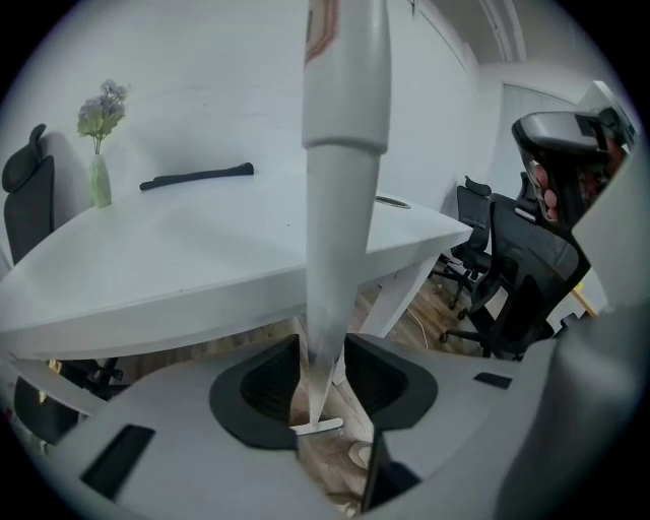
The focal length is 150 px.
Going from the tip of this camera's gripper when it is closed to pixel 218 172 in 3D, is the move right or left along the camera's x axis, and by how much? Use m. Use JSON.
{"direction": "left", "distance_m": 0.336}

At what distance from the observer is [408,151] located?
775 mm

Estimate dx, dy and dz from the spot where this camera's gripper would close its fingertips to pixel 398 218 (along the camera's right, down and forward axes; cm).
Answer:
(7.2, -9.8, 4.1)

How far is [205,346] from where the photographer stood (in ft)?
2.094

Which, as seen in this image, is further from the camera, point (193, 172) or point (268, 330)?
point (268, 330)

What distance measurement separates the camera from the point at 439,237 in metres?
0.132

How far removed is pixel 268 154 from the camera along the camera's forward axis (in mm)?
490

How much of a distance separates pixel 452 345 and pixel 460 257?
78.7 centimetres

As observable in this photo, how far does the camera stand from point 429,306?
1.136 m

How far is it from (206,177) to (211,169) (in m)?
0.099

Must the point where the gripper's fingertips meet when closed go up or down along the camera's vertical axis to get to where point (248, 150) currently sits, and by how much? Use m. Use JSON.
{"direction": "up", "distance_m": 0.446}

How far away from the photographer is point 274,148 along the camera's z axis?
1.596 ft

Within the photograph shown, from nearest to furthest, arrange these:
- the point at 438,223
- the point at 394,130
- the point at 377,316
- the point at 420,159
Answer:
1. the point at 438,223
2. the point at 377,316
3. the point at 394,130
4. the point at 420,159

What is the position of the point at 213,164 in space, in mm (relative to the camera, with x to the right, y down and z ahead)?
(-380, -336, 413)

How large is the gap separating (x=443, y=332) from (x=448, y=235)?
4.096 ft

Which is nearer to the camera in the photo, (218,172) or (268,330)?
(218,172)

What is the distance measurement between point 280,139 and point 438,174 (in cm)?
132.4

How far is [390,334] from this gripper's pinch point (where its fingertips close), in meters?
1.012

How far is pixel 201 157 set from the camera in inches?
14.96

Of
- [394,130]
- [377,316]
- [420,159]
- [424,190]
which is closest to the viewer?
[377,316]

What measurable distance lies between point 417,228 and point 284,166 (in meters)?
0.582

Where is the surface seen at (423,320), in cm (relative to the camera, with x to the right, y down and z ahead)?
(76.7, 46.3, 101.4)

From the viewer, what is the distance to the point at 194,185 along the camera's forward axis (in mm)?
258

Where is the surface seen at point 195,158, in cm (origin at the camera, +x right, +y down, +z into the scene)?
(-43.1, -34.4, 37.0)

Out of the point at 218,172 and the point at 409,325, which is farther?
the point at 409,325

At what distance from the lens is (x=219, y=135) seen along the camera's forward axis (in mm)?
370

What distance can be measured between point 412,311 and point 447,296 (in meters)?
0.545
